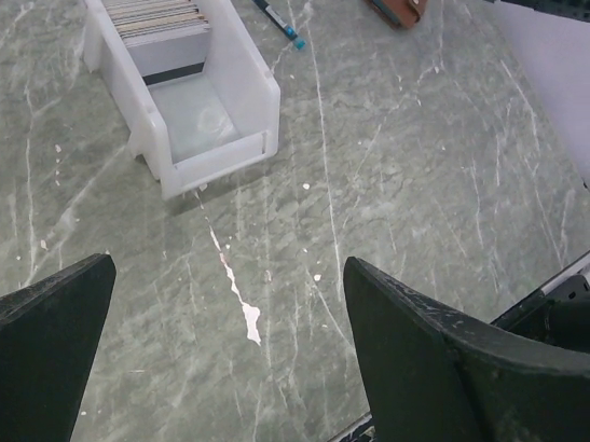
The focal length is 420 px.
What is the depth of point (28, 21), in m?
0.38
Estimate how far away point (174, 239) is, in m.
0.37
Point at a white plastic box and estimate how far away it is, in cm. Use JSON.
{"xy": [200, 127], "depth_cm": 41.0}
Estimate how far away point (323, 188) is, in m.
0.45
